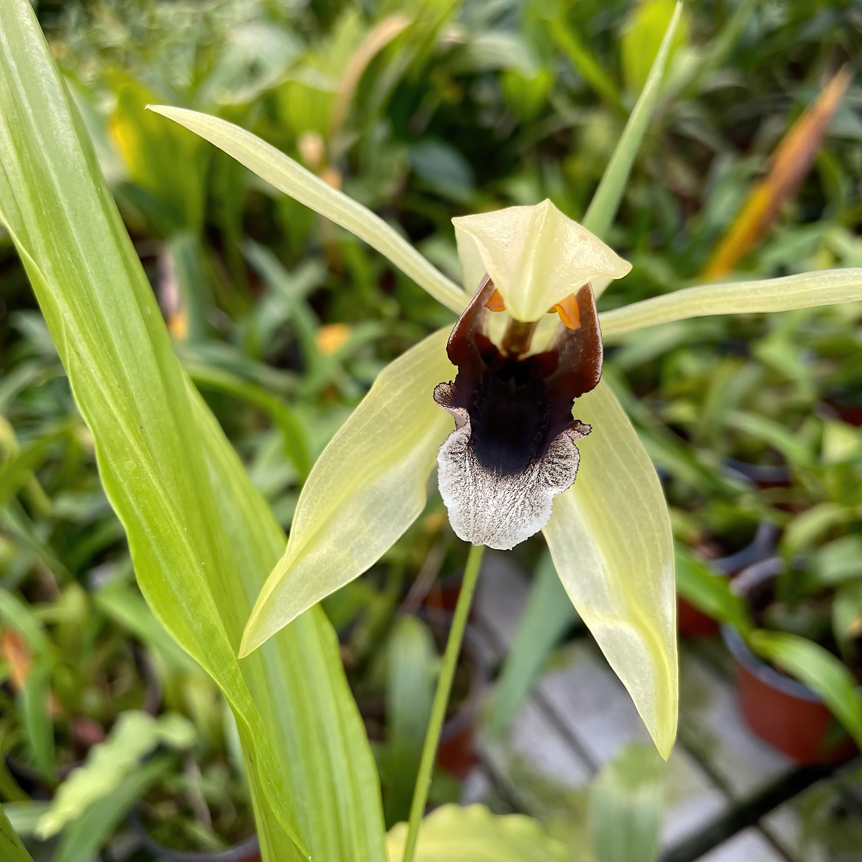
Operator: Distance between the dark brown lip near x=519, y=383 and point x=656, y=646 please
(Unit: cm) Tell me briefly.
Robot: That's roughly 3.0 cm.
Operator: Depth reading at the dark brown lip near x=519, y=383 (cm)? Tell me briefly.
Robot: I'd say 10.7 cm.
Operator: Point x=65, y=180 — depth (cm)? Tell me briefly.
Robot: 8.7 cm from the camera.
